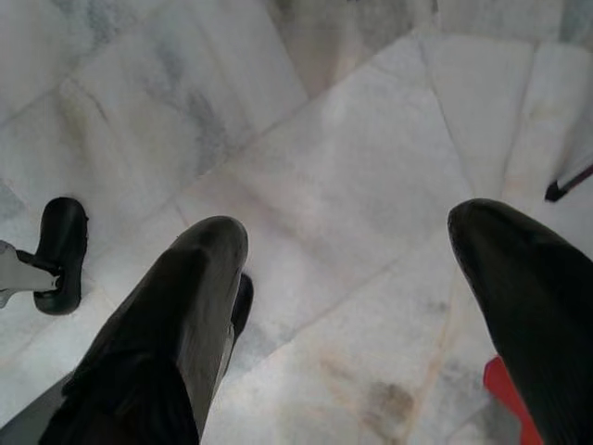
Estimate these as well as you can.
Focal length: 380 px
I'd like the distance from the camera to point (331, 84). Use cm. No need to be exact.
The camera is 65cm from point (331, 84).
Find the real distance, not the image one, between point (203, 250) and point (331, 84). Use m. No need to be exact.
0.62m or so.
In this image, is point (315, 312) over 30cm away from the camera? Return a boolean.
true
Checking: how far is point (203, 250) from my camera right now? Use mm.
About 76mm.
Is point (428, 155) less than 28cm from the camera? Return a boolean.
false
